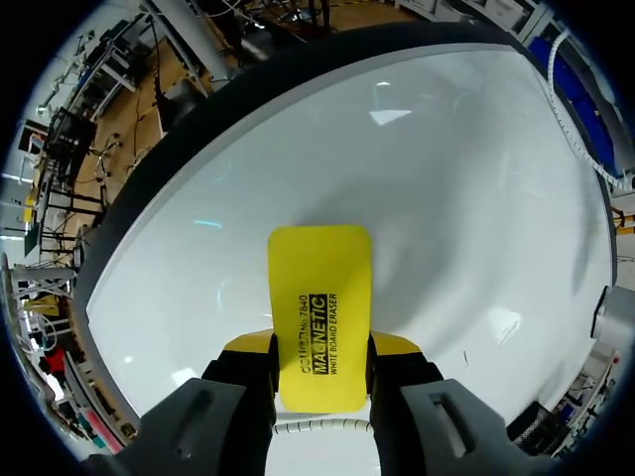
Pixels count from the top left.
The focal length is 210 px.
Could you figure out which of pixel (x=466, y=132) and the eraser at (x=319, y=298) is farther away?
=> Pixel (x=466, y=132).
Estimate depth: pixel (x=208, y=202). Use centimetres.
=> 13 centimetres.
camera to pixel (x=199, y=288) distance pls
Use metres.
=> 0.13 metres.
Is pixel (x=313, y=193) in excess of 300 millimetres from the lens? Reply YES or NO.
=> NO.
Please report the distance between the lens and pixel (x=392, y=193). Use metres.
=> 0.12 metres.
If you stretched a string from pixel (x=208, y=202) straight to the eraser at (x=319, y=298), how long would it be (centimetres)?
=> 10 centimetres.
